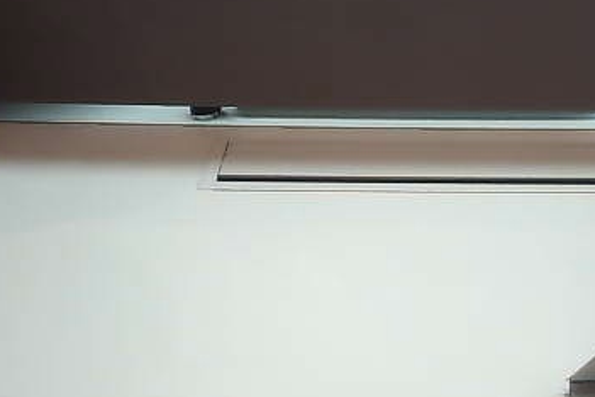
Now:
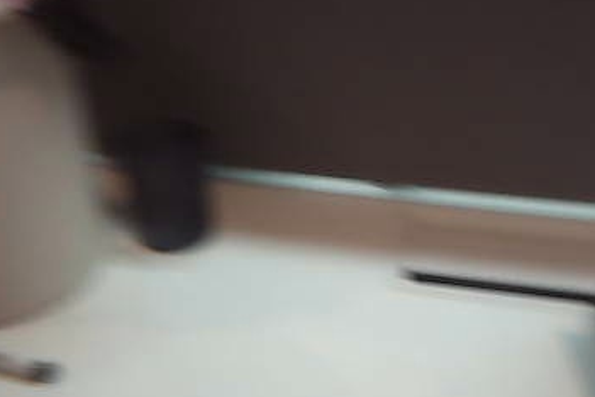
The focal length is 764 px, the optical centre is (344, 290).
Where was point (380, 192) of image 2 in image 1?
[191, 118]
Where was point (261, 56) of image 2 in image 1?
out of view
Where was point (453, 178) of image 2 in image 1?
[265, 95]
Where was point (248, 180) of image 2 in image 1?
[25, 117]
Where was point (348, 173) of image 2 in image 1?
[147, 99]
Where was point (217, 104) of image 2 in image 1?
out of view
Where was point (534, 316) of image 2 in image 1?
[368, 198]
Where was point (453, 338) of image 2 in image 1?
[282, 222]
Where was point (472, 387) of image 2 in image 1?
[309, 257]
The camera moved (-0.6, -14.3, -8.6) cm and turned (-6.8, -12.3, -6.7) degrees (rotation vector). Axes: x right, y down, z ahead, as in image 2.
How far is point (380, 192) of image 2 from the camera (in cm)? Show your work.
Match in image 1: (191, 118)
Lens distortion: small
With the camera's turn undone = (191, 118) rotated by (6.8, 12.3, 6.7) degrees = (381, 16)
Shift in y = 16 − 192 = -176 px
Pixels from centre = 16 − 290 = -274 px
Depth = (focal length × move down − pixels from centre × move ahead) ÷ shift = (764 × (-14.3) − (-274) × (-8.6)) ÷ (-176) = (-10925.2 − 2356.4) ÷ (-176) = -13281.6 ÷ (-176) = 75.5 cm
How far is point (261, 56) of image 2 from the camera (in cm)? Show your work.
Match in image 1: out of view, so can't triangulate
Depth by eye ≈ 68.6 cm
